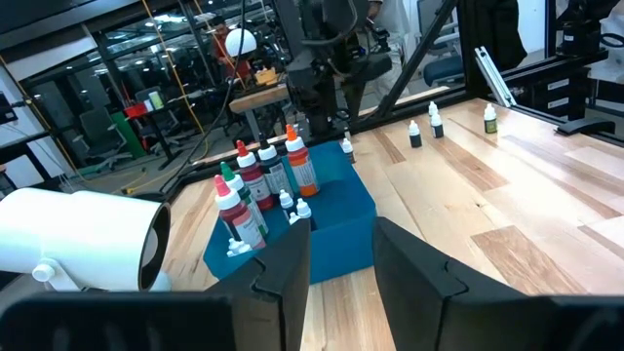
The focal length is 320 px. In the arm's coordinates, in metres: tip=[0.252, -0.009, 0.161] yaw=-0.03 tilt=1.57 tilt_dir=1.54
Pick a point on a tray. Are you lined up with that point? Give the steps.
Tray: at (322, 215)
Spot straight below the gripper: below the image
Gap right in the image ≈ -0.045 m
Gap up in the image ≈ 0.320 m
Image right, in the arm's axes = (cos(yaw), sin(yaw)) = (cos(-0.03), sin(-0.03)) = (1.000, -0.030)
Image up, in the arm's axes = (-sin(yaw), cos(yaw)) = (0.030, 1.000)
Move = gap right × image right + gap up × image up = -0.045 × (1.000, -0.030) + 0.320 × (0.030, 1.000) = (-0.035, 0.321) m
Target = tip + move = (0.252, -0.009) + (-0.035, 0.321) = (0.217, 0.312) m
Distance to move = √((-0.035)² + 0.321²) = 0.323 m
Lined up (within 0.02 m)? 0.323 ≥ 0.02, so no
